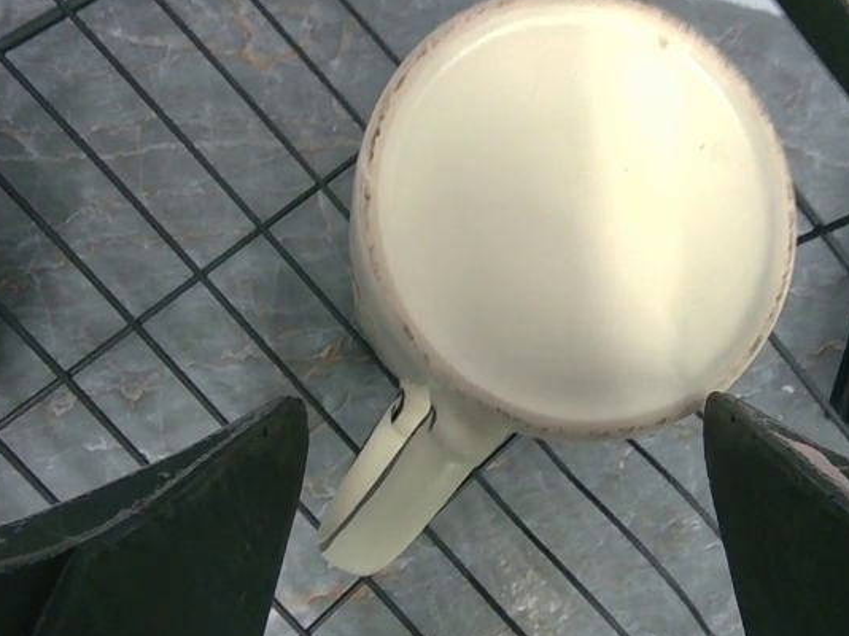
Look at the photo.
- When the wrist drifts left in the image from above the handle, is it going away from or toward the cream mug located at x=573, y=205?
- away from
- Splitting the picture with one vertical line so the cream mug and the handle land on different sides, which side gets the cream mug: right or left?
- right
